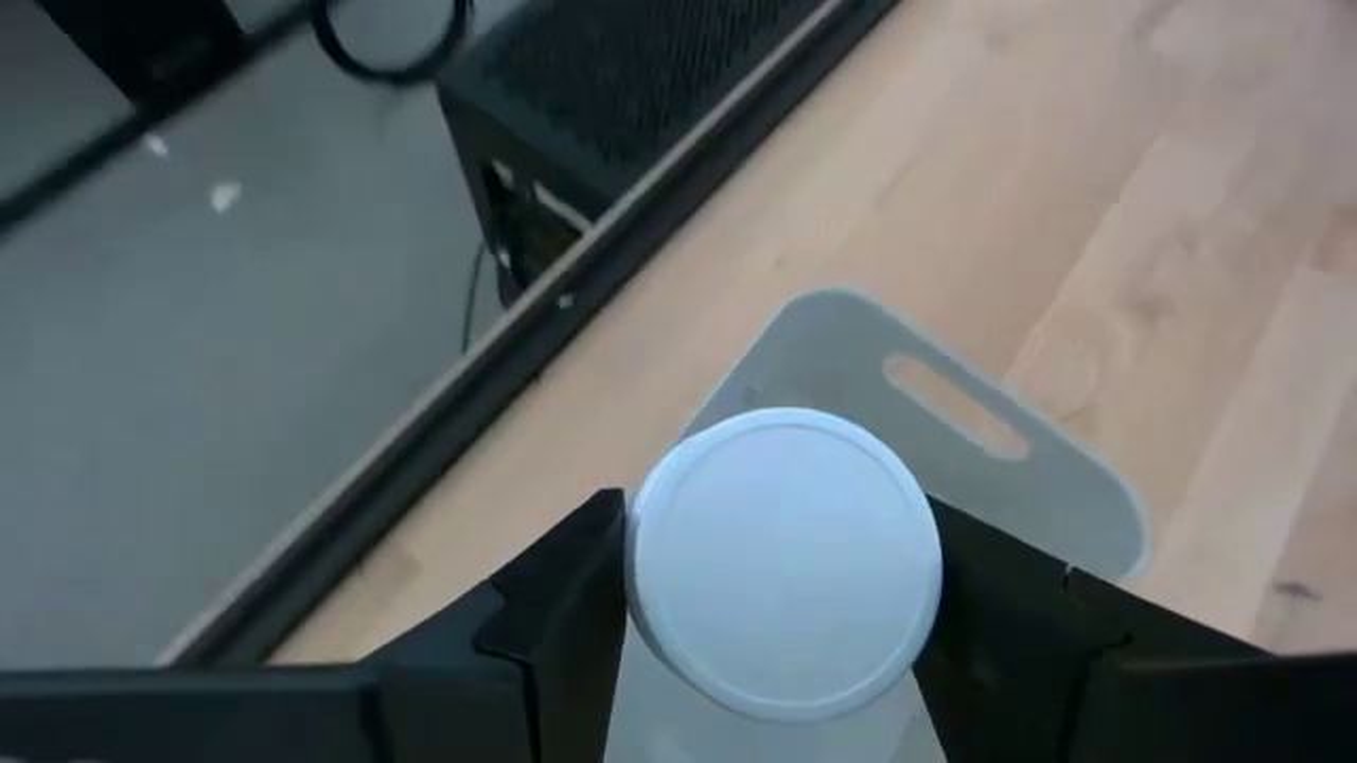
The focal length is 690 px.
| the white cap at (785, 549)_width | 4 centimeters |
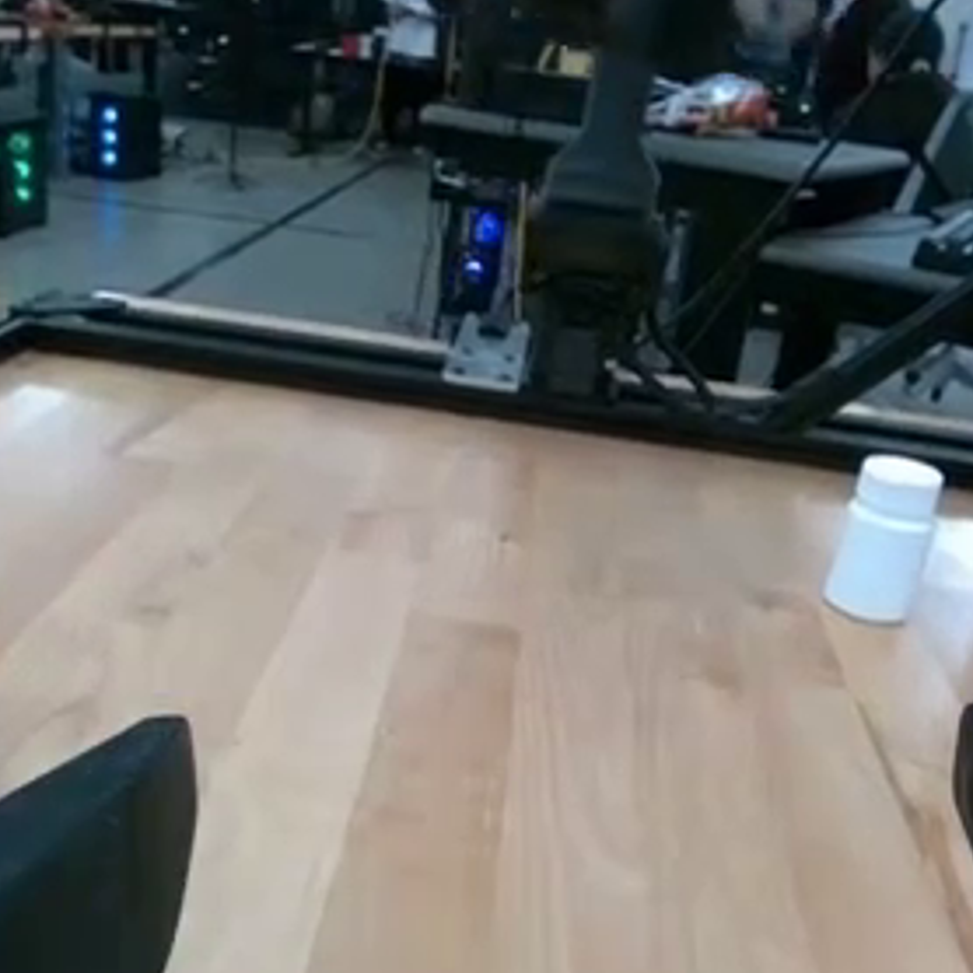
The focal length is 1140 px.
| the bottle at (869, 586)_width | 4 centimeters |
